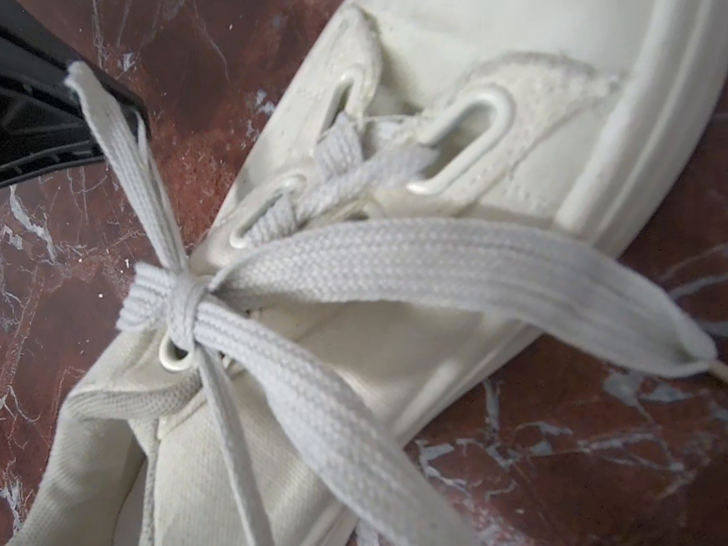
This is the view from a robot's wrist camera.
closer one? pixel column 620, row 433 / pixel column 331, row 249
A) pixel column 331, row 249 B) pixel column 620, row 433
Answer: A
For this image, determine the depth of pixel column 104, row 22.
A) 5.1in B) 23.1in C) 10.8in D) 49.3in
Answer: C
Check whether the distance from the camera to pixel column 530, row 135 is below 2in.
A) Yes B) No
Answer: B
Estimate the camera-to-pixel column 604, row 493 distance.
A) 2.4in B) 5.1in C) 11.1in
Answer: B
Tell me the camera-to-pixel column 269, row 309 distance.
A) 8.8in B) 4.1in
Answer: B
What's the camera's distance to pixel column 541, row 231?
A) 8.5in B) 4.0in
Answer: B
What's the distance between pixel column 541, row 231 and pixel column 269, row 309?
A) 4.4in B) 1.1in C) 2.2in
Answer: C
